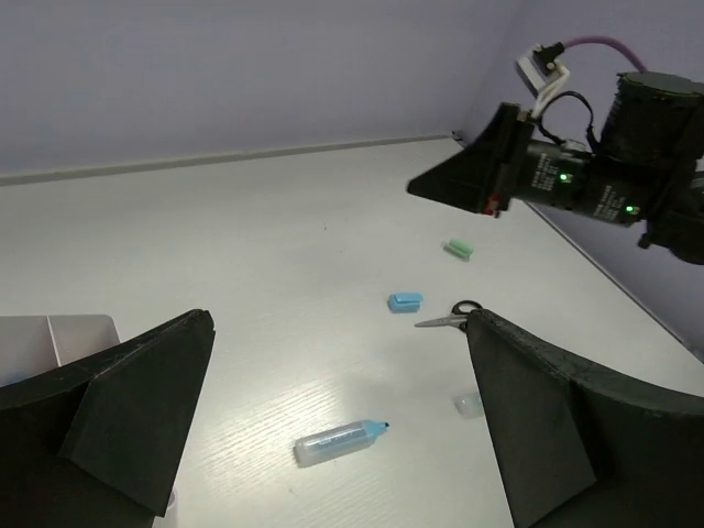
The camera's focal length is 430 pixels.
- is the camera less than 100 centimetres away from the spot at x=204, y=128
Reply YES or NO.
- YES
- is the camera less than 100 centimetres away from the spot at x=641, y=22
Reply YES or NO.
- YES
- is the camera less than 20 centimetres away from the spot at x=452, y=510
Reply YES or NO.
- NO
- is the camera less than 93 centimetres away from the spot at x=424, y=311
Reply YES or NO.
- YES
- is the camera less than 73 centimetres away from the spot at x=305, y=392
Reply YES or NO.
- YES
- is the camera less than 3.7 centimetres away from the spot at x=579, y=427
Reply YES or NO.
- NO
